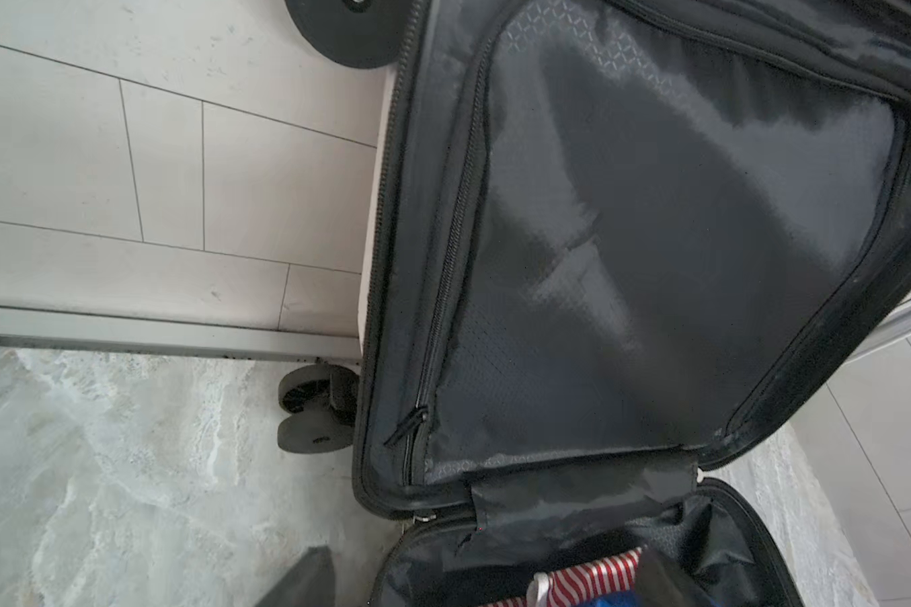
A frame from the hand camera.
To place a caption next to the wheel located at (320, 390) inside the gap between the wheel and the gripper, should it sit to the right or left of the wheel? right
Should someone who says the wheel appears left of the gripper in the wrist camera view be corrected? no
